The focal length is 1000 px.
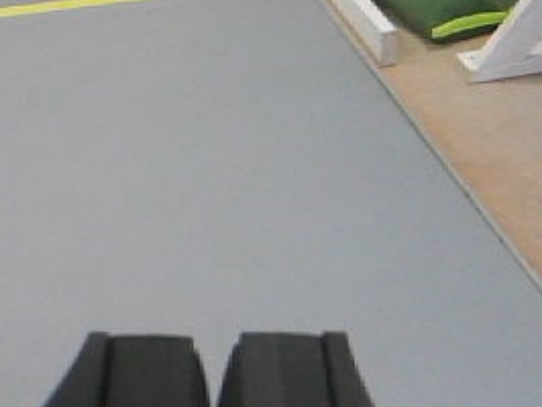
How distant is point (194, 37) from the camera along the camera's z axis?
2174 mm

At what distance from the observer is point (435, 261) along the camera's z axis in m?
1.520

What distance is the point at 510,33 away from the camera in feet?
6.207

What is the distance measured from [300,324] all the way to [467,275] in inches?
11.44

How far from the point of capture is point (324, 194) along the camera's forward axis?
1674 mm

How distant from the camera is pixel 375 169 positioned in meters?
1.728

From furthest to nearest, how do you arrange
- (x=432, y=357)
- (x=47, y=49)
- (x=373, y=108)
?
1. (x=47, y=49)
2. (x=373, y=108)
3. (x=432, y=357)

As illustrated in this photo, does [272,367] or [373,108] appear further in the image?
[373,108]

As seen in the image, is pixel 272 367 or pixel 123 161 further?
pixel 123 161

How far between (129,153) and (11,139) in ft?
0.775

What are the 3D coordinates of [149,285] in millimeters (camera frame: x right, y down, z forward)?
(-180, 123, 1490)

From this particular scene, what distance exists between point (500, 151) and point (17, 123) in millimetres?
892

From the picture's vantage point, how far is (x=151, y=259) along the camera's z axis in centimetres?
154.0

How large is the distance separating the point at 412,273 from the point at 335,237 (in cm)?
14.4

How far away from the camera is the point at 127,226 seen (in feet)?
5.285

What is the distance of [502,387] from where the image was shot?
131.2 cm

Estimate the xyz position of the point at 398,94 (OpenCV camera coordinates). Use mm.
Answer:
(242, -208, 1916)

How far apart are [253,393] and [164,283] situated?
1.388 meters

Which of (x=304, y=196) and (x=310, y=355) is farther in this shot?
(x=304, y=196)

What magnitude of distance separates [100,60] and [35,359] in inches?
35.13

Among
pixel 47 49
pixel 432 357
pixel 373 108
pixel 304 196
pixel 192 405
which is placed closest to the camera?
pixel 192 405

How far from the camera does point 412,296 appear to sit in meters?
1.460

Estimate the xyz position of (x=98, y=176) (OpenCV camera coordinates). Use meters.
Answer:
(-0.299, -0.048, 1.731)
